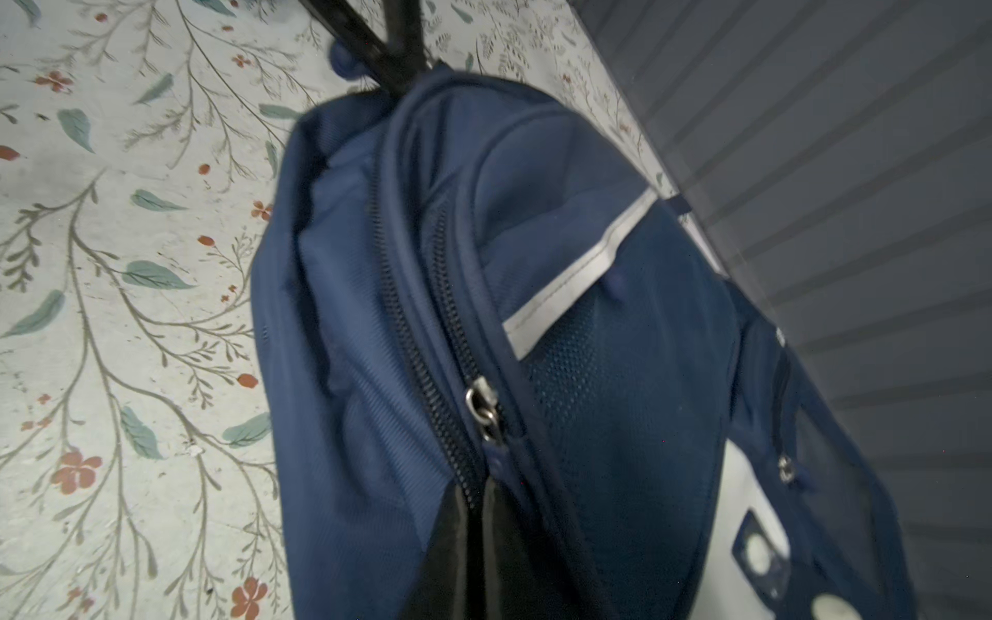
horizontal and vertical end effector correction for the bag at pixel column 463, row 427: 0.1 inches left / 0.5 inches up
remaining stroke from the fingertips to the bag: 0.5 inches
